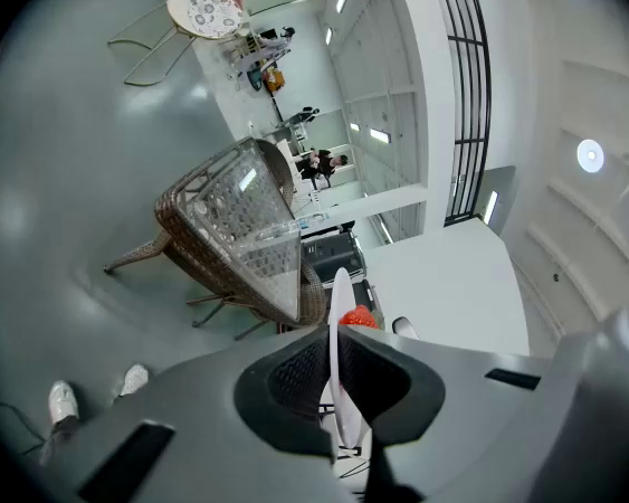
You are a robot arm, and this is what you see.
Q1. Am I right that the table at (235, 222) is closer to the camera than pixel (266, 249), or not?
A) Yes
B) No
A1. A) Yes

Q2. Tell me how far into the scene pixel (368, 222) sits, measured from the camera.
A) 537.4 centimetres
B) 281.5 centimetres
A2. A) 537.4 centimetres

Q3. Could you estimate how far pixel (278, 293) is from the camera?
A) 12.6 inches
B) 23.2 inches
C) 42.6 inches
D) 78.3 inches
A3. B) 23.2 inches

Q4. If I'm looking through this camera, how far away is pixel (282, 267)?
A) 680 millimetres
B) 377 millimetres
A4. A) 680 millimetres

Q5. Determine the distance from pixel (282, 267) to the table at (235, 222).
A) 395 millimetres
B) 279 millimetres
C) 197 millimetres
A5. B) 279 millimetres

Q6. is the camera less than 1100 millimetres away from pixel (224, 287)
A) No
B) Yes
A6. B) Yes

